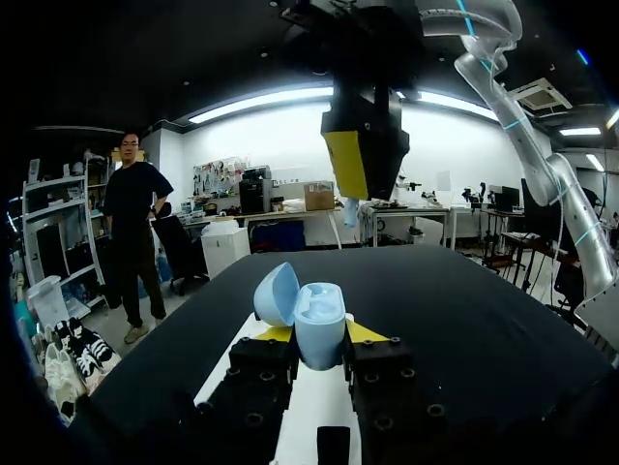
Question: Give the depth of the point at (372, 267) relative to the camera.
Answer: 483 millimetres.

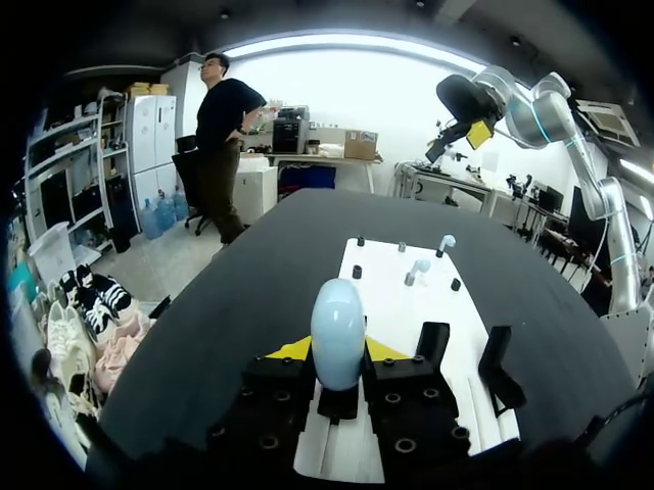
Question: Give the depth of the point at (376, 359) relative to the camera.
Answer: 83 millimetres.

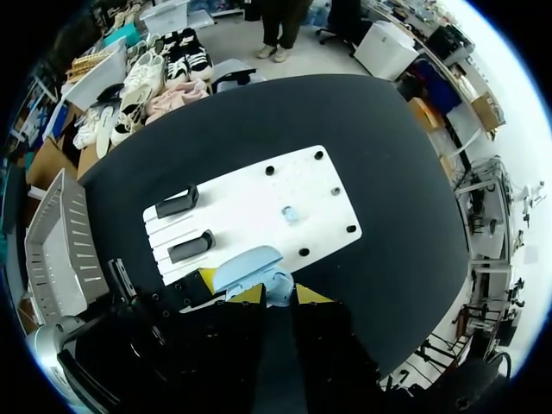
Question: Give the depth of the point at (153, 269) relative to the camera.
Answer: 214 millimetres.

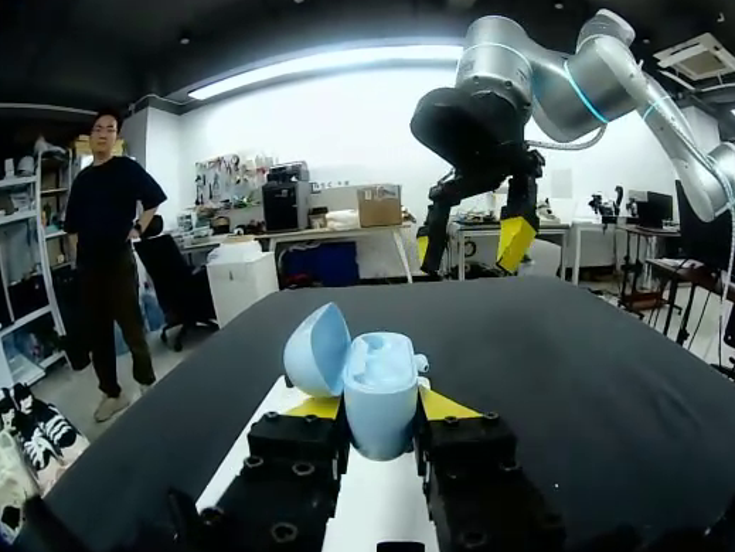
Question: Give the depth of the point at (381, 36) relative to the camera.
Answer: 2182 millimetres.

